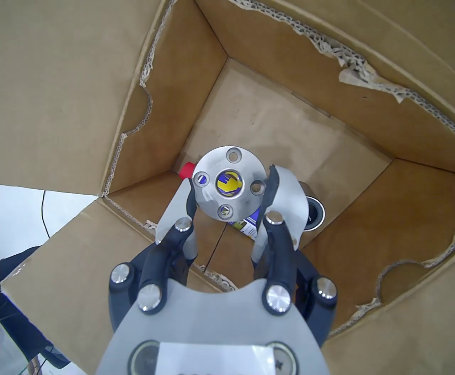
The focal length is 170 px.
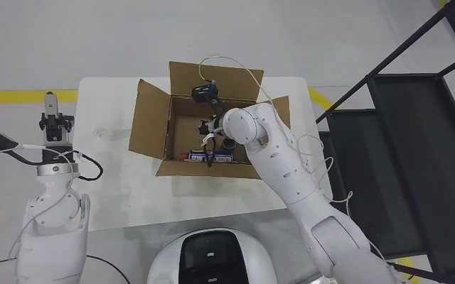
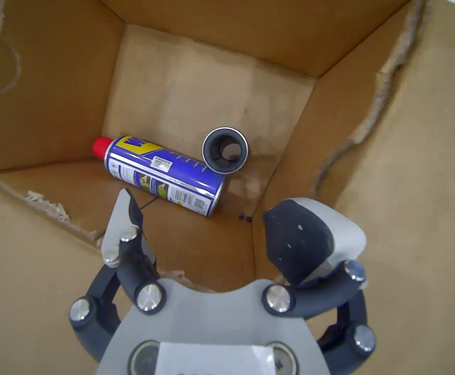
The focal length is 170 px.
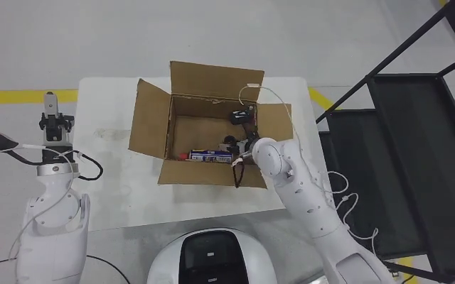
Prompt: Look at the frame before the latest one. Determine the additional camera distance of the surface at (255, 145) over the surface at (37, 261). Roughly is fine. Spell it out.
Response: thirteen centimetres

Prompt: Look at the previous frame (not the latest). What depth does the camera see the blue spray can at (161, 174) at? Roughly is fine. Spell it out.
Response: twenty-one centimetres

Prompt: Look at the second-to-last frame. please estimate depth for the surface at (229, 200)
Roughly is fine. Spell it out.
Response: twenty-six centimetres

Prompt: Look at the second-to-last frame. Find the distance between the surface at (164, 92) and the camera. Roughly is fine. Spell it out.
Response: twenty-five centimetres

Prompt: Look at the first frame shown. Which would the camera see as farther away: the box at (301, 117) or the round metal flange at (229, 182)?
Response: the box

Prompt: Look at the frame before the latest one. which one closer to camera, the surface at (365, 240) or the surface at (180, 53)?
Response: the surface at (365, 240)

